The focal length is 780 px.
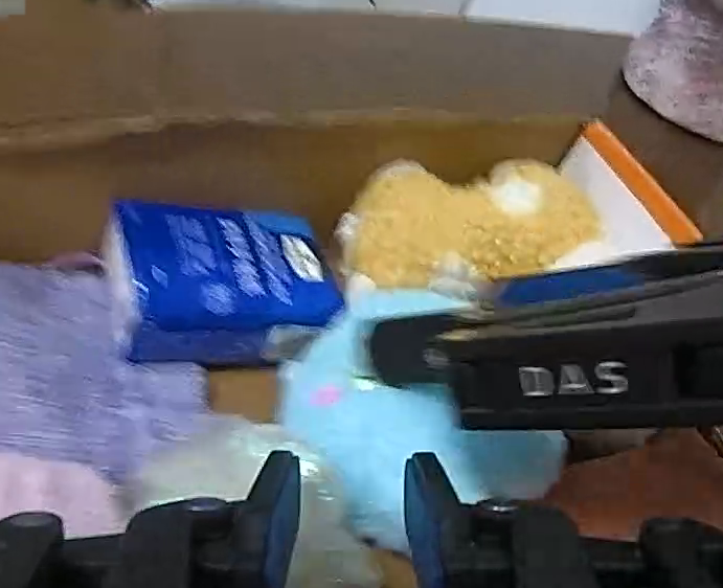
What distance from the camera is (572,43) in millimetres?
555

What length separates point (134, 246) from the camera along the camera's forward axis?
9.38 inches

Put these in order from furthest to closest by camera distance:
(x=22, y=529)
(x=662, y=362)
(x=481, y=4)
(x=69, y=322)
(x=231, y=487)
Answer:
(x=481, y=4) → (x=69, y=322) → (x=231, y=487) → (x=662, y=362) → (x=22, y=529)

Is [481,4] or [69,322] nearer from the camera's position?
[69,322]

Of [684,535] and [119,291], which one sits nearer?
[684,535]

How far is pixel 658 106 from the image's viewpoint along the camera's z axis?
19.83 inches

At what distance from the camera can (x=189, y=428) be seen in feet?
0.713

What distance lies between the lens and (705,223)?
422mm

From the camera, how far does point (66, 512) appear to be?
16.2cm

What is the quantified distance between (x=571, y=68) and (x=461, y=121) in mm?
280

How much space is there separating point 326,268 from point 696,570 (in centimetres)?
19.8

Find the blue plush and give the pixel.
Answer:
(391, 416)

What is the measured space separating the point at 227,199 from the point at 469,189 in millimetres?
86

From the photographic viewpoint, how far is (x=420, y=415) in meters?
0.181

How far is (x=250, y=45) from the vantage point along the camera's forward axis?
41.6cm

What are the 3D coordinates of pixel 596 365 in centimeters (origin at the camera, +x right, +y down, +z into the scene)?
(4.3, 1.3, 13.8)

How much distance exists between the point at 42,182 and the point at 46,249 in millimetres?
25

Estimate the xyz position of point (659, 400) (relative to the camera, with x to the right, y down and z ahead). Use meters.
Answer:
(0.053, 0.019, 0.132)
